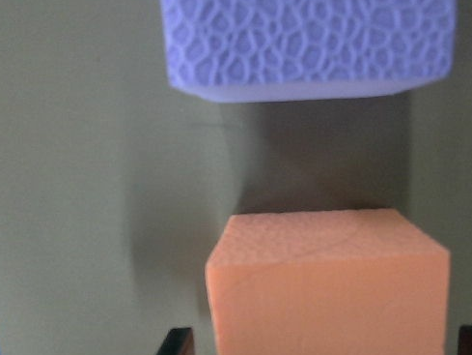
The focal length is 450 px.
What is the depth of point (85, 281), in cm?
16.8
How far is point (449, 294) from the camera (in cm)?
17.2
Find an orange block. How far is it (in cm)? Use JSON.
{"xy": [327, 299], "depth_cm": 10.8}
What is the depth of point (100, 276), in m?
0.168
